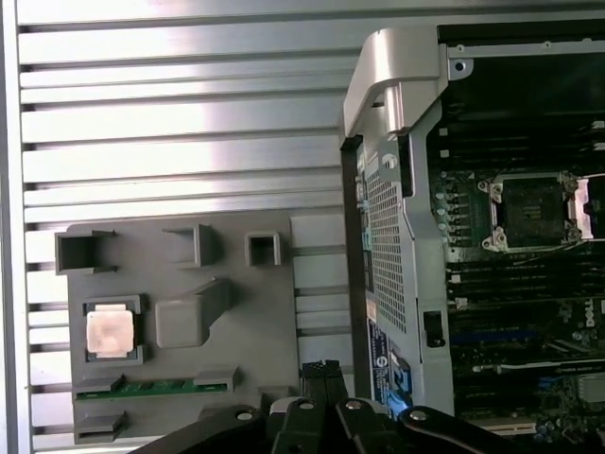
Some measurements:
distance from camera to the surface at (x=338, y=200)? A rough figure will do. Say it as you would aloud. Fifteen inches.
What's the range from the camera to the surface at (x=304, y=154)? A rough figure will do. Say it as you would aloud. Fifteen inches.
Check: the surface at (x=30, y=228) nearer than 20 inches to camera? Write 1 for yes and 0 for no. 1
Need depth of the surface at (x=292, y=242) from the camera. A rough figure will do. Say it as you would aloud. Fifteen inches.
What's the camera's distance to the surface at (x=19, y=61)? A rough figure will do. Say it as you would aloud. Fifteen inches.
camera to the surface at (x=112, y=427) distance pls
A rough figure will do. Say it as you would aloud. Thirteen inches.
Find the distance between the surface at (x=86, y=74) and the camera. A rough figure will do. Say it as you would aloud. Fifteen inches.
